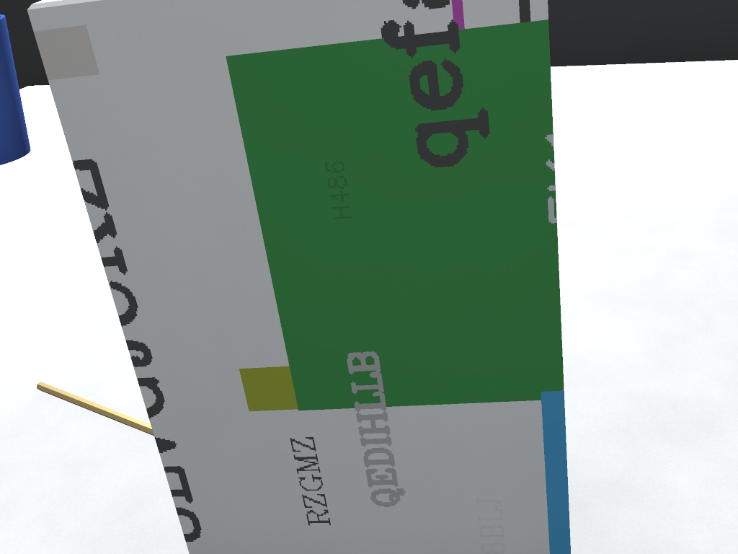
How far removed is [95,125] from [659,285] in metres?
0.269

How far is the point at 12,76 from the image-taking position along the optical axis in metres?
0.674

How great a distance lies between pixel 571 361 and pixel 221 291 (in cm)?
18.2

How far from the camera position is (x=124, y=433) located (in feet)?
1.062

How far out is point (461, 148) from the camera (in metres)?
0.163

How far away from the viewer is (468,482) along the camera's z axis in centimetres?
19.9

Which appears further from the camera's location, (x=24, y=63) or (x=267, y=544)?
(x=24, y=63)

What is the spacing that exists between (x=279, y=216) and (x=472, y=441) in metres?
0.067

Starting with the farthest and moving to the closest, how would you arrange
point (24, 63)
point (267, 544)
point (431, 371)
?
point (24, 63) → point (267, 544) → point (431, 371)

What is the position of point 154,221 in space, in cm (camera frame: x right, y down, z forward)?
(-4.4, -1.1, 17.8)

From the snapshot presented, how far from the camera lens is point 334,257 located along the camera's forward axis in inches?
6.96

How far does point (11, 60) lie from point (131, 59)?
0.576 m

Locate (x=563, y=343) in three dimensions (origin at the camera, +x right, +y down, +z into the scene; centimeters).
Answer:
(7.6, 2.6, 33.9)

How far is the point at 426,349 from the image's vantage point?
7.26 inches

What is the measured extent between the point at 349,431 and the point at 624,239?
0.257m

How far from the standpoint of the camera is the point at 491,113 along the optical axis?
160mm

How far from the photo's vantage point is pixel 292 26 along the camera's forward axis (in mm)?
157

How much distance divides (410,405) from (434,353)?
0.048ft

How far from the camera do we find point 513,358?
18.3cm

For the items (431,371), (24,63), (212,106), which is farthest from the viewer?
(24,63)

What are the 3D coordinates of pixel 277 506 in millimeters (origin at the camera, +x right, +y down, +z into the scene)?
(-22, 55, 209)

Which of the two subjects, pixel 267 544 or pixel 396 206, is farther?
pixel 267 544
